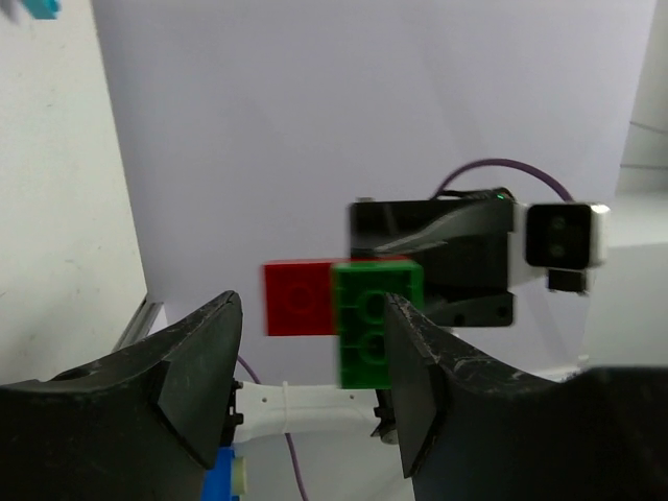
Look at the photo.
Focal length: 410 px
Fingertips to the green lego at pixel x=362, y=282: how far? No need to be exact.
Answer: About 2 cm
